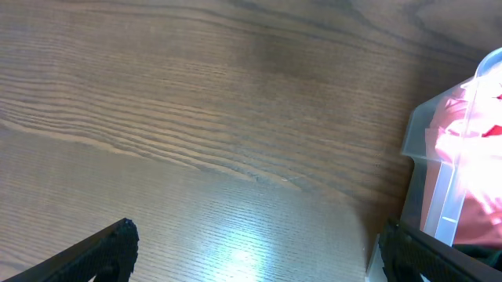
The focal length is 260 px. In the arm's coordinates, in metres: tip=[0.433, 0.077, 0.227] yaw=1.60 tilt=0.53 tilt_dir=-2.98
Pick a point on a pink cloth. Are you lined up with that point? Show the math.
Pink cloth: pixel (478, 161)
Spot straight below the gripper: (265, 179)
Error right in the image ≈ 0.185 m
Error up in the image ≈ 0.026 m
Image right, in the arm's axes = (cos(yaw), sin(yaw)) = (cos(1.60), sin(1.60)) = (-0.029, 1.000)
Image up, in the arm's axes = (-sin(yaw), cos(yaw)) = (-1.000, -0.029)
Move = error right × image right + error up × image up = 0.185 × (-0.029, 1.000) + 0.026 × (-1.000, -0.029) = (-0.031, 0.184) m
Goal = tip + move = (0.433, 0.077) + (-0.031, 0.184) = (0.402, 0.261) m
Distance to move = √((-0.031)² + 0.184²) = 0.187 m
Lined up (within 0.02 m)? 0.187 ≥ 0.02, so no
